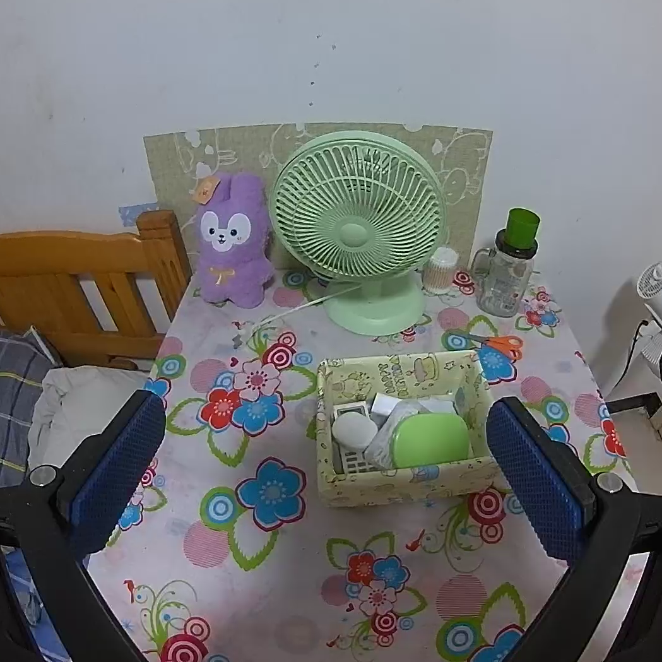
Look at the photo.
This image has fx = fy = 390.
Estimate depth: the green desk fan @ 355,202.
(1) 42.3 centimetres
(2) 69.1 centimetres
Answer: 1
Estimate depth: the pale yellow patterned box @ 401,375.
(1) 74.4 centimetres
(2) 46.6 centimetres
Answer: 2
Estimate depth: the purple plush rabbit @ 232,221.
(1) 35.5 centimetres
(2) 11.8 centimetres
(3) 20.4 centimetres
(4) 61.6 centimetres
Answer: 4
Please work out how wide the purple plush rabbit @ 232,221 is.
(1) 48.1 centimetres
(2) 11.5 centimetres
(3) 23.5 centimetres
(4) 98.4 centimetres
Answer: 2
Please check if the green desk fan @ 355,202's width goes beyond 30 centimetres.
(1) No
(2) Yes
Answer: 1
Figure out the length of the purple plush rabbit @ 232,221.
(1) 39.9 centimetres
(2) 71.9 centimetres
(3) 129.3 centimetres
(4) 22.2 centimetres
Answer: 4
